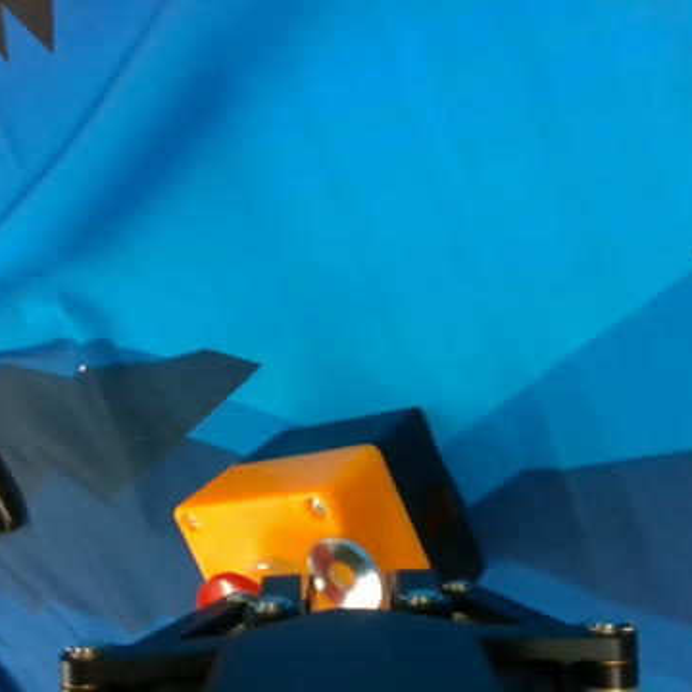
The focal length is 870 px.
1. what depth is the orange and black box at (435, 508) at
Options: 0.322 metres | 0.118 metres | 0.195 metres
0.322 metres
